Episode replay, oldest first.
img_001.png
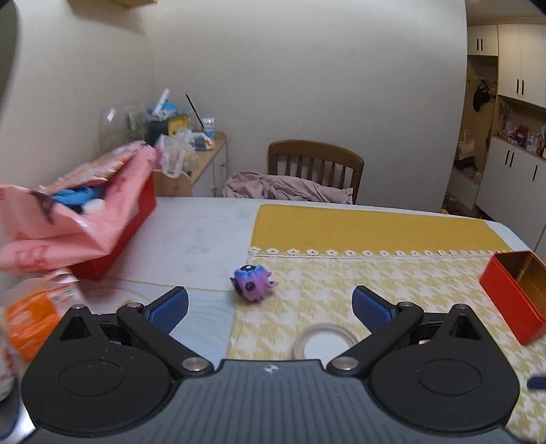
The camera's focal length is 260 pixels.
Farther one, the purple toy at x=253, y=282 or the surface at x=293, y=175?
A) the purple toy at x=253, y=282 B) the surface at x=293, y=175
B
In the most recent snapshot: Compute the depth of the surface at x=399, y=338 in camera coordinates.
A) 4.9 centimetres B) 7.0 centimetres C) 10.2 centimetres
B
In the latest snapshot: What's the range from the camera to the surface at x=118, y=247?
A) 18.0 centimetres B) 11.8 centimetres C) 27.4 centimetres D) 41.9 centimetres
D
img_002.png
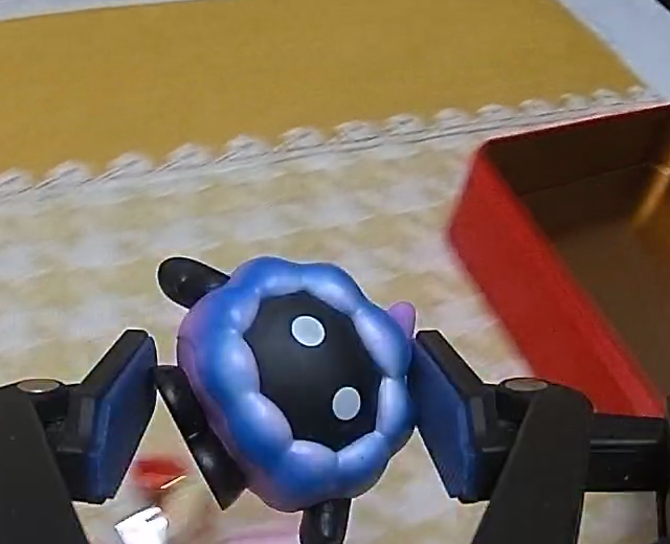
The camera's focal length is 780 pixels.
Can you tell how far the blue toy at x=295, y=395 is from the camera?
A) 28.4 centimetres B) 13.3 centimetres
B
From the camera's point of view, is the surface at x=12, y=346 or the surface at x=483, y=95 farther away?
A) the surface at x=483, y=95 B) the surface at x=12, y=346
A
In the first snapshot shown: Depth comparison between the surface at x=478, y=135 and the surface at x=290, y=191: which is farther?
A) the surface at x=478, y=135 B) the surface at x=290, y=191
A
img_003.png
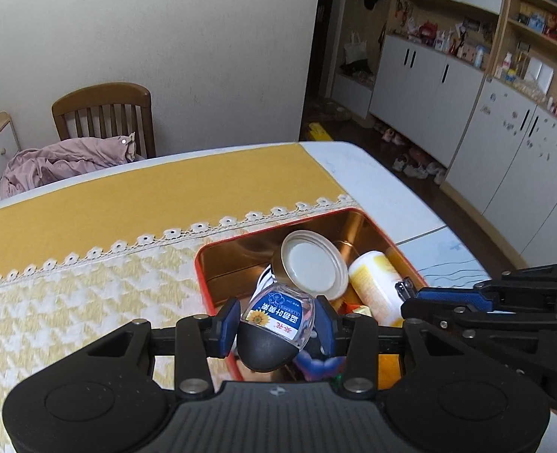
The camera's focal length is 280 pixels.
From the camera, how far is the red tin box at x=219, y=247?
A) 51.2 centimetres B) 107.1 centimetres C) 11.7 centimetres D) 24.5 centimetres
D
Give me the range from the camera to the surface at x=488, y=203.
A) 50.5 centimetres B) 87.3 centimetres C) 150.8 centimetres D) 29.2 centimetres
C
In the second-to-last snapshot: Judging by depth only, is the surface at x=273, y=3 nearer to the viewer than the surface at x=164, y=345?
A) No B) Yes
A
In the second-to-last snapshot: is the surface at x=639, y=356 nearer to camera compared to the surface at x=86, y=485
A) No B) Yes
A
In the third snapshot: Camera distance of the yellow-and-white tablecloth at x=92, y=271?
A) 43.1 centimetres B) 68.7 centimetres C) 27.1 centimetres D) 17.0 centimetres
C
